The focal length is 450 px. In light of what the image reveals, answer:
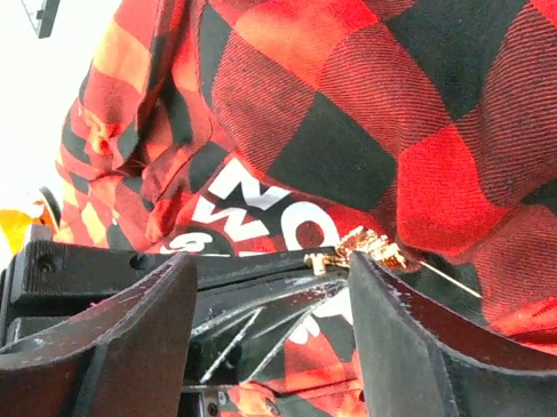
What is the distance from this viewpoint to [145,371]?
93mm

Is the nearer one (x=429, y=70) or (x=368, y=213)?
(x=429, y=70)

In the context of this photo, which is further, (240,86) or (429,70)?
(240,86)

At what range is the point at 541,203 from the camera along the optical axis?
0.118m

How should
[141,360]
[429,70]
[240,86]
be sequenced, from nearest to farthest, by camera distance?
1. [141,360]
2. [429,70]
3. [240,86]

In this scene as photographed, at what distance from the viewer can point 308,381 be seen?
24.3 cm

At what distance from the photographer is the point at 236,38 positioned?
5.94 inches

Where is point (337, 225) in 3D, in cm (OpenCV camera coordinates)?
(2.6, 0.7, 19.7)

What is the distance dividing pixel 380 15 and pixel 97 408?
4.91 inches

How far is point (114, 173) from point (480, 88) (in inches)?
10.57

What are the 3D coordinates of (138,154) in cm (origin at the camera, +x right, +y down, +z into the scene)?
(-9.2, -3.5, 29.5)

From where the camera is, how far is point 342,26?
0.133 m

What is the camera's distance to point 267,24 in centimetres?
14.4

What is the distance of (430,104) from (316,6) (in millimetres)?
50

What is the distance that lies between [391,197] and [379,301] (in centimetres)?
6.1

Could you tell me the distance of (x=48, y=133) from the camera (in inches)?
18.64

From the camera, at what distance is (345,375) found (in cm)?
22.7

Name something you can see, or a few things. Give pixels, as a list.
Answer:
- brooch (372, 249)
